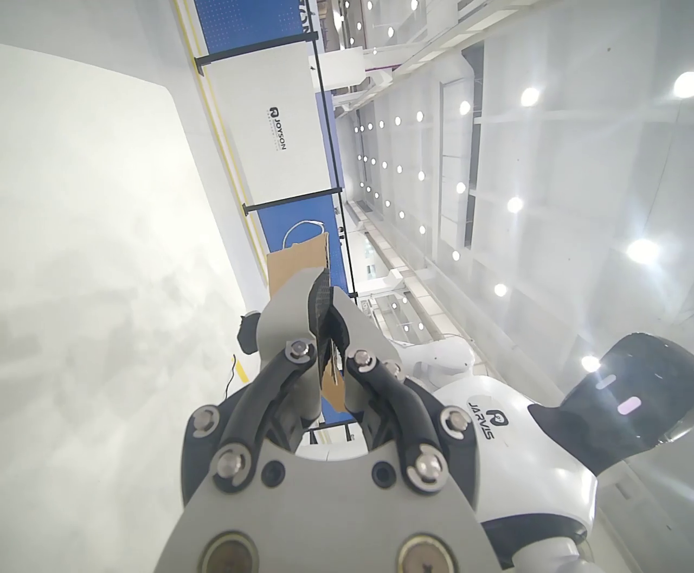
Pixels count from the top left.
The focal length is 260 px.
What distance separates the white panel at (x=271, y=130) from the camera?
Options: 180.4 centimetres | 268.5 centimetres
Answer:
268.5 centimetres
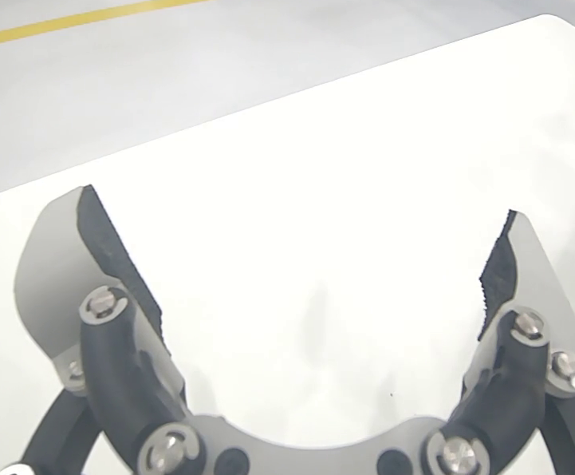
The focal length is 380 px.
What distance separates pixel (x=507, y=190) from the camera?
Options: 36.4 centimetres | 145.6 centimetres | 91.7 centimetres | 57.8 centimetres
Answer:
36.4 centimetres
